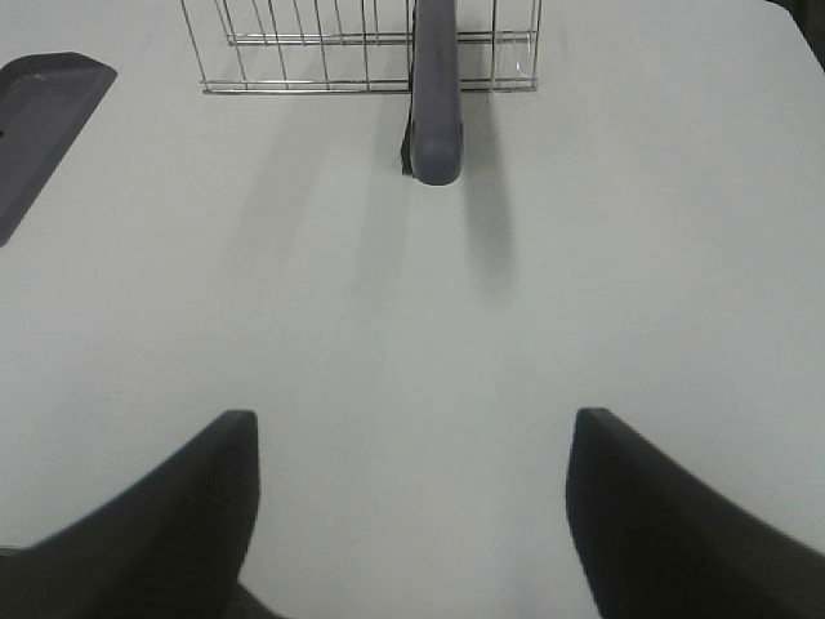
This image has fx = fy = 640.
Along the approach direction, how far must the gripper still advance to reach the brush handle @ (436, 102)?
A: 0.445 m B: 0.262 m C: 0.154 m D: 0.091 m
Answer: B
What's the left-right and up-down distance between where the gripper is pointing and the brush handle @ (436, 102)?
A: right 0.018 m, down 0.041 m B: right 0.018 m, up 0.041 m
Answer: B
